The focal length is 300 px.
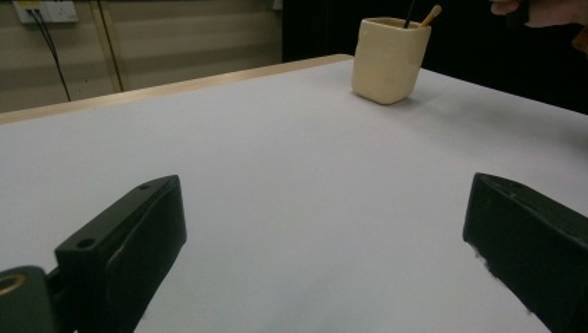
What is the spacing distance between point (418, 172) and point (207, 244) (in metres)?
0.223

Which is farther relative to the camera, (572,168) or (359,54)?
(359,54)

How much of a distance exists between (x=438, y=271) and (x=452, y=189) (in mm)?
111

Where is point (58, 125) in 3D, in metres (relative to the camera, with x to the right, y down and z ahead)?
(-0.272, -0.048, 0.344)

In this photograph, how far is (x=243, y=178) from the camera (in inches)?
11.35

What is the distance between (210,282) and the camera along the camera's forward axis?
195mm

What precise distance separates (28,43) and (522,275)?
1543 mm

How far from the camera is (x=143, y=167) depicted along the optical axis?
0.291m

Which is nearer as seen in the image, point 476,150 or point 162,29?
point 476,150

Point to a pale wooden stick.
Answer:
(430, 15)

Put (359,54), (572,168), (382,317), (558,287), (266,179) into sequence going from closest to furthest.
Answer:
(558,287), (382,317), (266,179), (572,168), (359,54)

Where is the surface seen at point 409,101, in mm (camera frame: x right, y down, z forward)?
(185, -104, 482)

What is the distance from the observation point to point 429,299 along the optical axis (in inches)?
7.69

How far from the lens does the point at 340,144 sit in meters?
0.353

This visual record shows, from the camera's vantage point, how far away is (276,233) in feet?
0.765

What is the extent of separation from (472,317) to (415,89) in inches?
16.88

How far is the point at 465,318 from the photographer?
0.609 ft

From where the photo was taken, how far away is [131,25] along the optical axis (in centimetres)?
131.4
